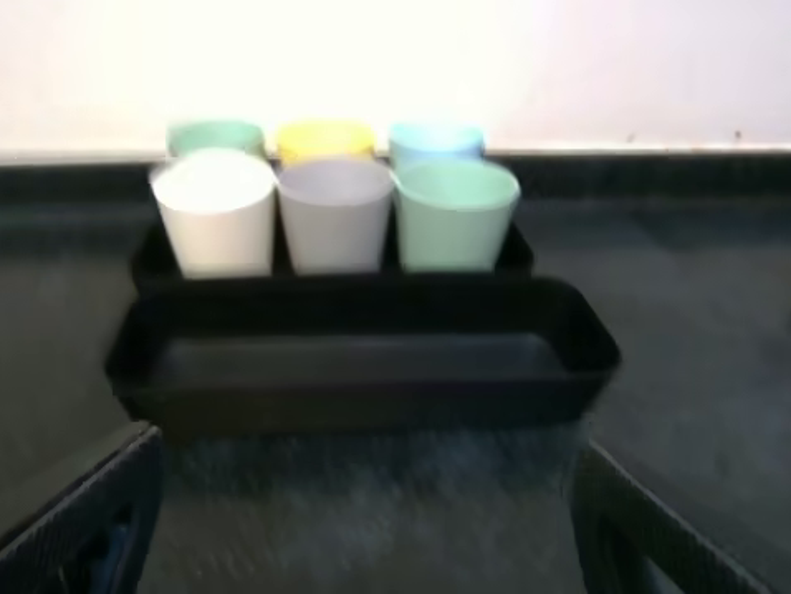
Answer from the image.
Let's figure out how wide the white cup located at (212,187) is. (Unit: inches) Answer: 3 in
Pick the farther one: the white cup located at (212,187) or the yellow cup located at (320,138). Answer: the yellow cup
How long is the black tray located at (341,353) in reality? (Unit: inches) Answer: 11 in
